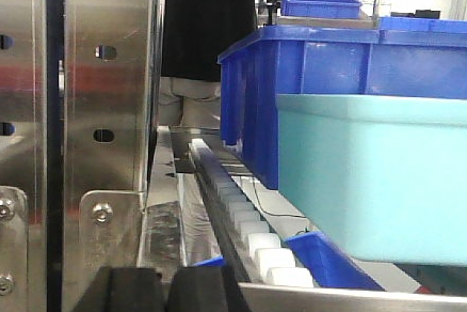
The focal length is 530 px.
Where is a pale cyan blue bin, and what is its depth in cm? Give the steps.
Location: (397, 176)
Opposite edges: (391, 260), (394, 97)
Span in pixels = √((394 − 391)² + (260 − 97)²) = 163 px
Real span ≈ 10.9 cm
Distance from the camera = focal length × real span / span in pixels = 530 × 10.9 / 163 = 35.4 cm
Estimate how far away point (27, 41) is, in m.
0.286
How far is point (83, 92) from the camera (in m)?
0.300
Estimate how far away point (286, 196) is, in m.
0.531
